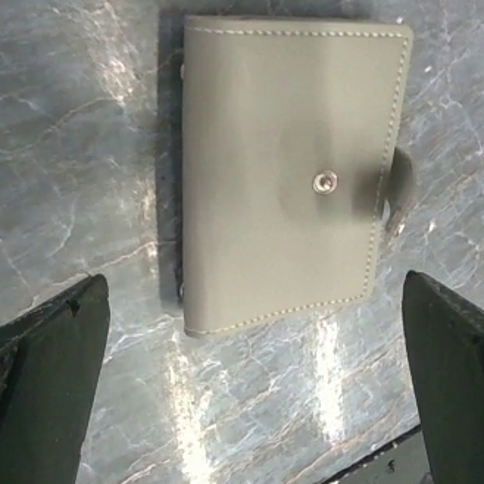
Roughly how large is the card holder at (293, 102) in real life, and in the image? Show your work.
Actual size ≈ 10.1 cm
Edge pixels: (291, 312), (299, 19)
Size in pixels = √((299 - 291)² + (312 - 19)²) = 293 px
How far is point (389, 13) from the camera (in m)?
0.211
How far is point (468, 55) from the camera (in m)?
0.240
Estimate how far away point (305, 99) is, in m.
0.178
